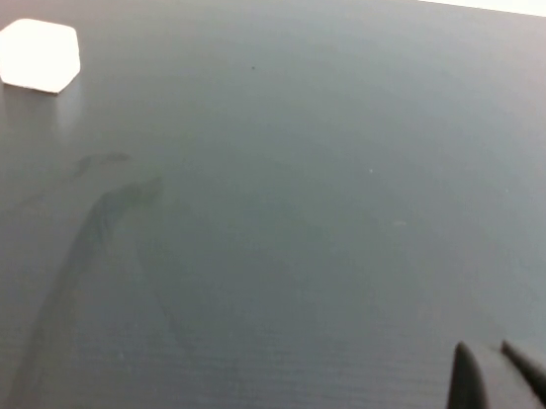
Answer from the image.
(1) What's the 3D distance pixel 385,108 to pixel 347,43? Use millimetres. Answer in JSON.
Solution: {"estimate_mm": 101}
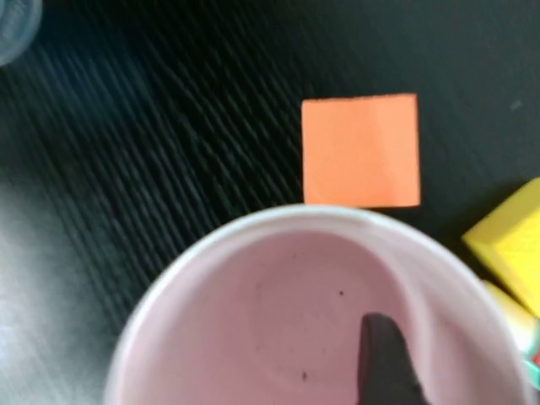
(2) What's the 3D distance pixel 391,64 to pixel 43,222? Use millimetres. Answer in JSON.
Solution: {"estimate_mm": 173}
